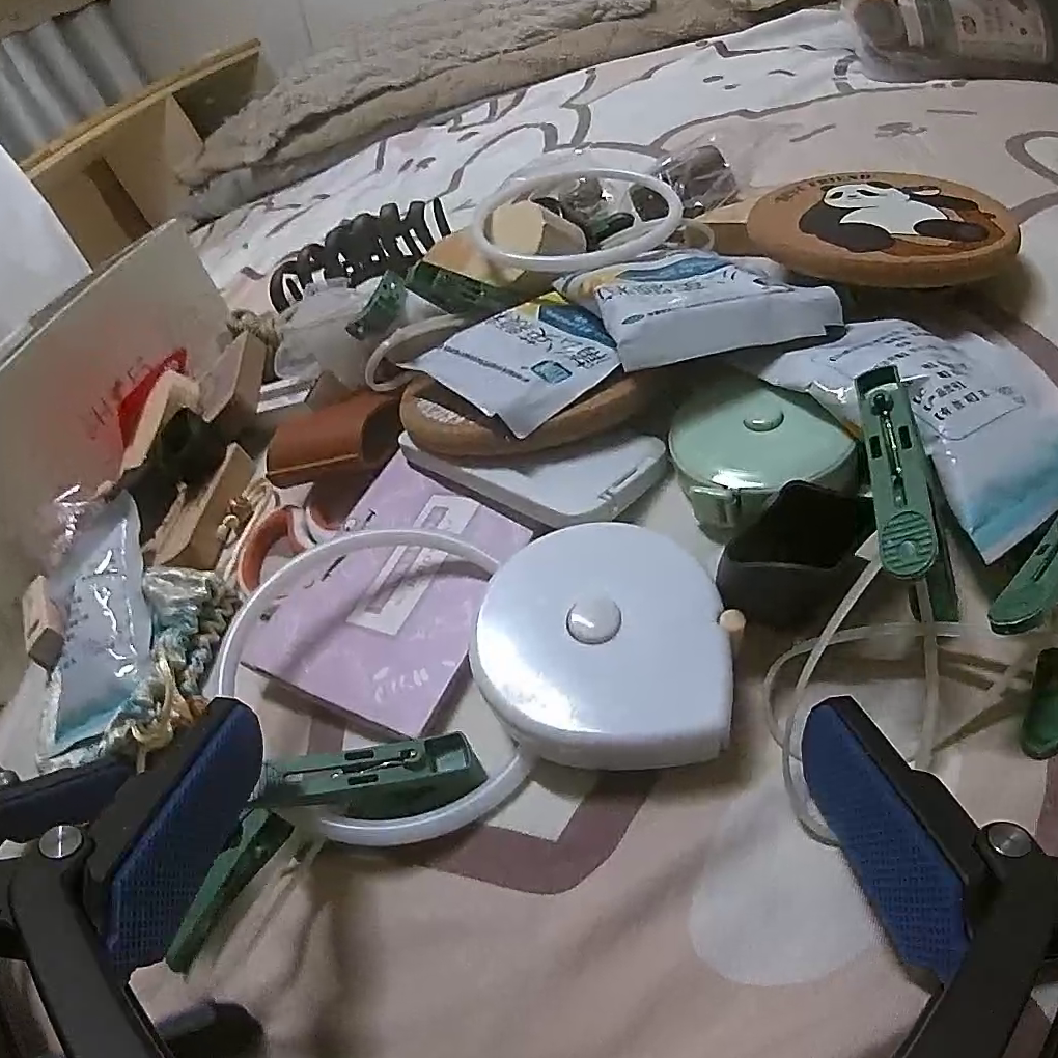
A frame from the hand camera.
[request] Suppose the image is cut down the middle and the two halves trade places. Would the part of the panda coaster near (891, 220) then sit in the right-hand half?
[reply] No
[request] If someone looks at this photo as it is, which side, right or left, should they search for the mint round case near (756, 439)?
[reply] Right
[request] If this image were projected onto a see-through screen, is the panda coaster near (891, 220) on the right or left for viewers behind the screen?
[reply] Left
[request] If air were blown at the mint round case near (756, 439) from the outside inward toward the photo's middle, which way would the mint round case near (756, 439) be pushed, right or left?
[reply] Left
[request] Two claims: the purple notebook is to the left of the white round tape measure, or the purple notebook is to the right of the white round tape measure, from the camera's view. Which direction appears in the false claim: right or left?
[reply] Right
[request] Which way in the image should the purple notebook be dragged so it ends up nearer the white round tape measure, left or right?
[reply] Right
